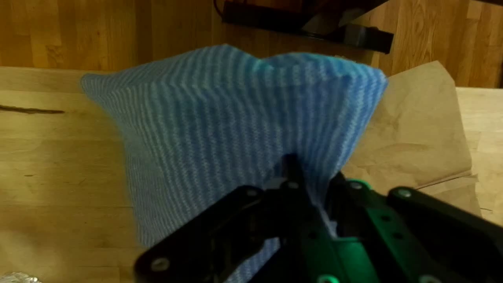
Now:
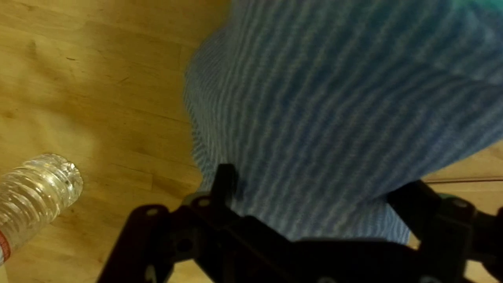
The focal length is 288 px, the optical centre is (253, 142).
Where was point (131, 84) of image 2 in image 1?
[88, 184]
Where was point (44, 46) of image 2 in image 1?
[3, 170]
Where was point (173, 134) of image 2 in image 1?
[133, 221]
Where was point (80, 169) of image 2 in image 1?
[44, 281]
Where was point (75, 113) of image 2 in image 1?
[35, 224]
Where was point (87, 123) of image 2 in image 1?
[48, 231]
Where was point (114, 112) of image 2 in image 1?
[74, 214]
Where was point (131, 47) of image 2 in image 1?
[84, 153]
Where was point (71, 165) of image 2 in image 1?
[34, 279]
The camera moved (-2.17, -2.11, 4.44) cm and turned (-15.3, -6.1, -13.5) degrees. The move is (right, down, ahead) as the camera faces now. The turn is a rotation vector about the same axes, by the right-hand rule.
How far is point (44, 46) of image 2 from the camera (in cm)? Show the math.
Match in image 1: (3, 170)
Lens distortion: small
Without the rotation = (3, 170) rotated by (15.3, 6.1, 13.5) degrees = (54, 41)
Disparity in x = 54 - 44 = 10 px
Pixels from centre = 54 - 253 = -199 px
Depth = (focal length × move right - pixels from centre × move ahead) / disparity = (288 × (-2.17) - (-199) × 4.44) / 10 = (-624.96 - (-883.56)) / 10 = 258.6 / 10 = 25.9 cm
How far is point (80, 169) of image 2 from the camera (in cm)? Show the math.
Match in image 1: (44, 281)
Lens distortion: small
Without the rotation = (44, 281) rotated by (15.3, 6.1, 13.5) degrees = (84, 149)
Disparity in y = 149 - 169 = -20 px
Pixels from centre = 149 - 142 = 7 px
Depth = (focal length × move down - pixels from centre × move ahead) / disparity = (288 × (-2.11) - 7 × 4.44) / (-20) = (-607.68 - 31.08) / (-20) = -638.76 / (-20) = 31.9 cm
